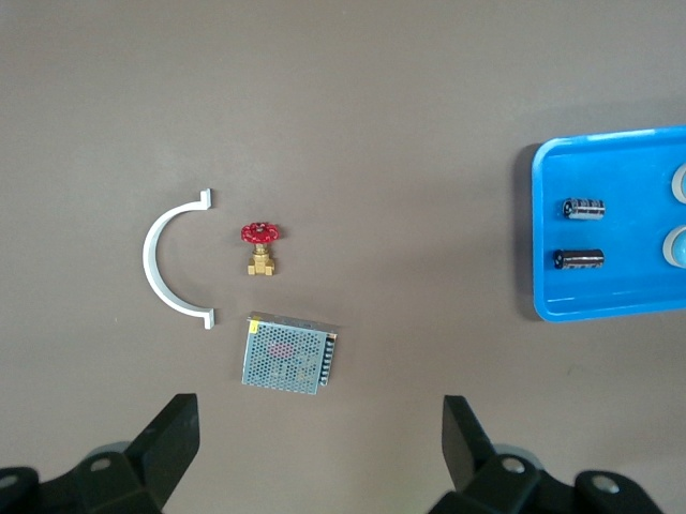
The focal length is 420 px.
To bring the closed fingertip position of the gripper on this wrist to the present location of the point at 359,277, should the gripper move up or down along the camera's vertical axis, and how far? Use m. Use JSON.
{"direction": "up", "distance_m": 0.038}

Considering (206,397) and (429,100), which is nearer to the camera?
(429,100)

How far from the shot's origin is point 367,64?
0.562m

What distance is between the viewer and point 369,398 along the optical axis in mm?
653

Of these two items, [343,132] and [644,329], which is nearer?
[343,132]

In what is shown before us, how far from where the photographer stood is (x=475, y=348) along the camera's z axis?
25.34 inches

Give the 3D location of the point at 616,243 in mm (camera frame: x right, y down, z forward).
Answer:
(407, -27, 619)

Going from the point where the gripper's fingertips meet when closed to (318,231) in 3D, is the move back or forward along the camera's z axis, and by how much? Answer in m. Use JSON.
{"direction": "forward", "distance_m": 0.437}

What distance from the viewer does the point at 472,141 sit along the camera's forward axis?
0.585 metres

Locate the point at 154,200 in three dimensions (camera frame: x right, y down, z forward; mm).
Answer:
(-271, -86, 585)

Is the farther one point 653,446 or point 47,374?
point 653,446

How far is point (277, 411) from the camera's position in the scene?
2.139 ft

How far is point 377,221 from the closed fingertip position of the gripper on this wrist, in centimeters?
45.7

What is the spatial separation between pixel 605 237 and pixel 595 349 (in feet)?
0.589

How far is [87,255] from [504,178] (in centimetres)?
61.3

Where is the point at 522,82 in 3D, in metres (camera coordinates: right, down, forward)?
(0.245, -0.248, 0.573)

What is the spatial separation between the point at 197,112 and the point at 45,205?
0.834 feet

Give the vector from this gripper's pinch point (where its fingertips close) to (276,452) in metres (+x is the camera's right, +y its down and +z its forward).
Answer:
(-0.103, 0.245, 0.501)

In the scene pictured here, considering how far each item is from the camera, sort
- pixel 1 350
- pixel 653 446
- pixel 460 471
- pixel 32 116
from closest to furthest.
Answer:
pixel 460 471 < pixel 32 116 < pixel 1 350 < pixel 653 446

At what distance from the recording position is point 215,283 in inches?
24.04

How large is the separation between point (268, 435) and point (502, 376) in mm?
382

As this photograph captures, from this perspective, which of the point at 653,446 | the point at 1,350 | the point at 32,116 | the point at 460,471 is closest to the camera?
the point at 460,471

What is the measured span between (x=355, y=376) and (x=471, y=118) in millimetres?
417

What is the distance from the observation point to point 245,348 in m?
0.630

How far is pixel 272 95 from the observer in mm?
565

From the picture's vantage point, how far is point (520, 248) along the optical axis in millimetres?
617

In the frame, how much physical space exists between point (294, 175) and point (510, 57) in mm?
339
